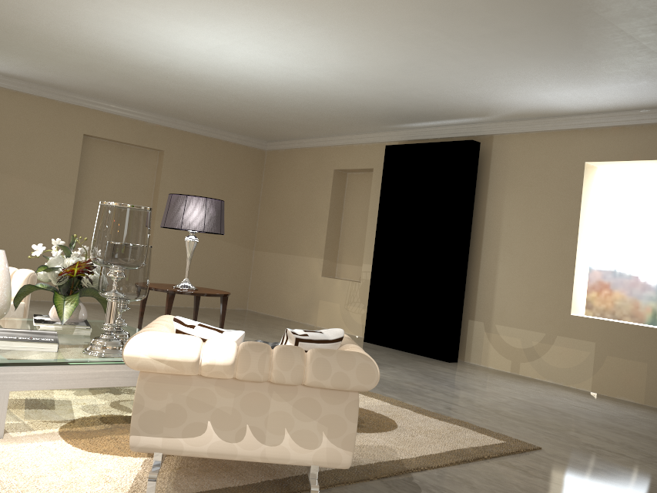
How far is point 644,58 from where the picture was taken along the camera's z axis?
4.31m

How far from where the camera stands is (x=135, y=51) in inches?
222

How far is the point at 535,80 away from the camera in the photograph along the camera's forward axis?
508 cm

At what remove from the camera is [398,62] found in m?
5.03

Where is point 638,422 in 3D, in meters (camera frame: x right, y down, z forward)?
(2.08, 1.18, 4.62)

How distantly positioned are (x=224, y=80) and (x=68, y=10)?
1738 mm

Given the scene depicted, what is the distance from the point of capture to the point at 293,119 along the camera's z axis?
304 inches

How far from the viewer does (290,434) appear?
2.32 metres

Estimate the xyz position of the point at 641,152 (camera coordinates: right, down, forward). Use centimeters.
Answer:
(258, -77, 554)

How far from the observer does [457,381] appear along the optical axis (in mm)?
5450

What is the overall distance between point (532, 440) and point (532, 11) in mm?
2379

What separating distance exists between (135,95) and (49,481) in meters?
5.76

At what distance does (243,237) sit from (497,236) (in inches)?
158

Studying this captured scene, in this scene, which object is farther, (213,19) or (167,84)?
(167,84)

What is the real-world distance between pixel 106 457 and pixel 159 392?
0.55 metres

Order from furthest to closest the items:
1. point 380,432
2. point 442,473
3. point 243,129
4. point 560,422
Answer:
point 243,129 > point 560,422 > point 380,432 > point 442,473

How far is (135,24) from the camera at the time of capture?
16.0 ft

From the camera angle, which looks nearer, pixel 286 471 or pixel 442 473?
pixel 286 471

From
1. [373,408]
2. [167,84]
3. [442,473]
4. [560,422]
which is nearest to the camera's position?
[442,473]

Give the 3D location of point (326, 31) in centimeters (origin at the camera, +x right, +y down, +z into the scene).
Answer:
(-2, -145, 453)

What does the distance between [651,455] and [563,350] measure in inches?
87.5

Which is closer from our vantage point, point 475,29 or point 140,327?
point 475,29

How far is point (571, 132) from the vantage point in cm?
603
